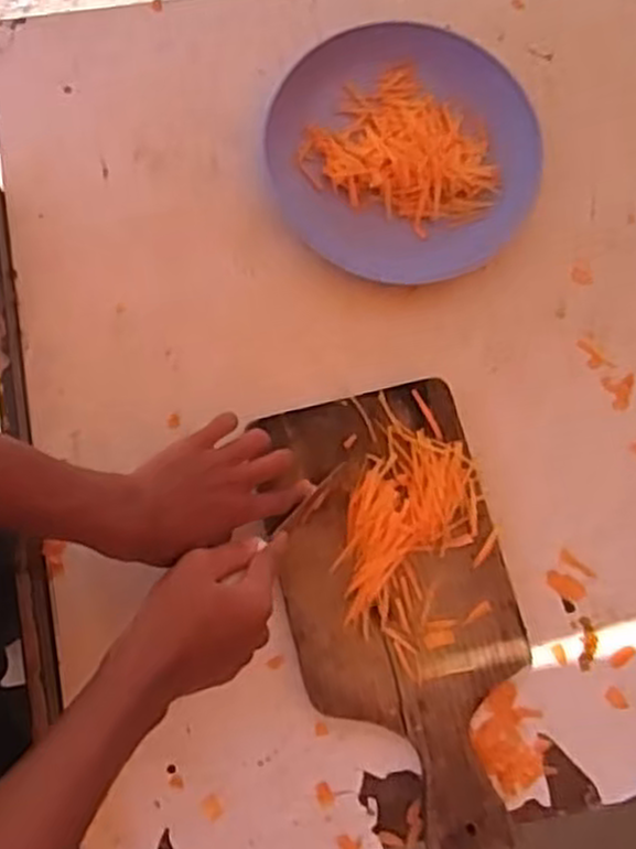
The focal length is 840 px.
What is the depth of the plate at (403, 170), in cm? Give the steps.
Edge pixels: (264, 154), (542, 154)
True size: about 22.9 cm
Size in the image = 542 - 264 = 278 px
Distance from the camera = focal length * true size / size in the image = 840 * 22.9 / 278 = 69.2 cm
